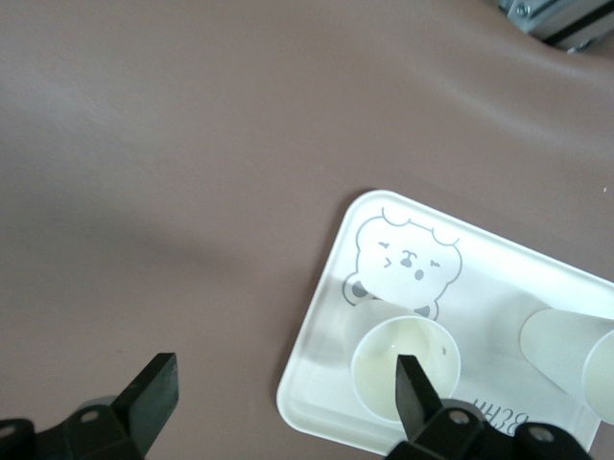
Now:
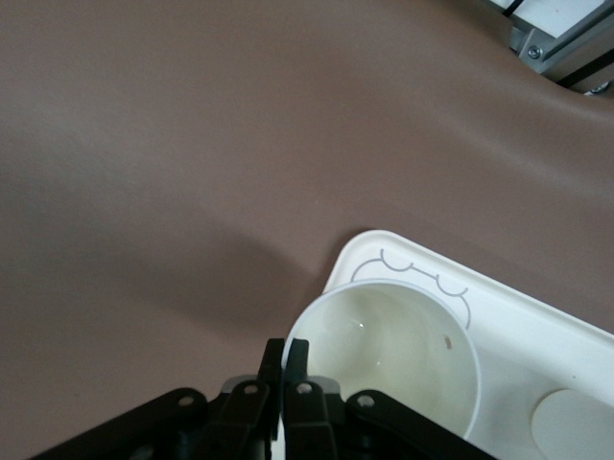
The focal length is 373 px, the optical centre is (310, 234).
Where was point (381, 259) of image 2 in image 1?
[382, 216]
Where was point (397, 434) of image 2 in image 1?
on the gripper
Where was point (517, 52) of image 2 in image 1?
[506, 10]
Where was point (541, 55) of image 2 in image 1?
[528, 12]
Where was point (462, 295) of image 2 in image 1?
[455, 244]
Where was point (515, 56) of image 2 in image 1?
[504, 15]
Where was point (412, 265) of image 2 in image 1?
[410, 221]
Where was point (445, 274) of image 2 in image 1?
[440, 227]
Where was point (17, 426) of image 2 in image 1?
[72, 380]
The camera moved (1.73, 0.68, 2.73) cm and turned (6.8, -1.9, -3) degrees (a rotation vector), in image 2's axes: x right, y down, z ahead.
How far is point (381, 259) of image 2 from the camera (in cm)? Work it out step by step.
In image 1: (382, 216)
Lens distortion: small
Without the rotation = (382, 216) rotated by (-6.8, 1.9, 3) degrees = (395, 264)
Disparity in x = 395 − 381 = 14 px
Pixels from centre = 395 − 310 = 85 px
Depth = (focal length × move right − pixels from centre × move ahead) ÷ disparity = (373 × 1.73 − 85 × 2.73) ÷ 14 = (645.29 − 232.05) ÷ 14 = 413.24 ÷ 14 = 29.5 cm
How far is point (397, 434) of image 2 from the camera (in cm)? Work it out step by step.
In image 1: it moves with the camera, so can't triangulate
Depth by eye ≈ 9.6 cm
